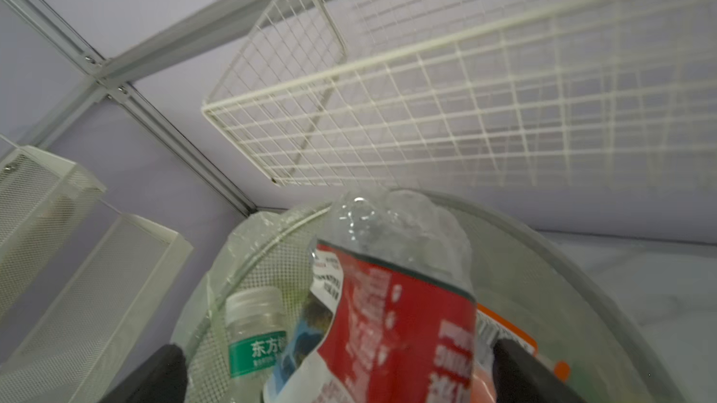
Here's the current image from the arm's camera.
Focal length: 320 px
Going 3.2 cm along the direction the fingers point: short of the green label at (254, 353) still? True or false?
True
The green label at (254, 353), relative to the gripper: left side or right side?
left
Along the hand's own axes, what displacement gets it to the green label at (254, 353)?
5.2 cm left, 10.2 cm down and 7.6 cm forward
